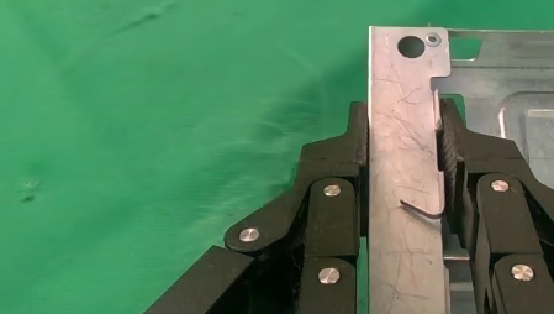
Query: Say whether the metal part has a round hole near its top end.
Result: Yes, there is a round hole near its top end.
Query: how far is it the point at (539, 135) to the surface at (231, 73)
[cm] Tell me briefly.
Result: The point at (539, 135) and the surface at (231, 73) are 12.6cm apart.
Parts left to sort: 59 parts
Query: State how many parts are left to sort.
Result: There are 59 parts left to sort.
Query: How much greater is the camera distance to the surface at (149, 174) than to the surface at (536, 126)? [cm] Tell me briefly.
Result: Depth-wise, the surface at (149, 174) exceeds the surface at (536, 126) by 5.0cm.
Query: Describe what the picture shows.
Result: A black two-fingered gripper is closed around a scratched silver sheet-metal part above a green surface.
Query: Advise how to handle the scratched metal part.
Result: Grip its sides, avoiding sharp edges.
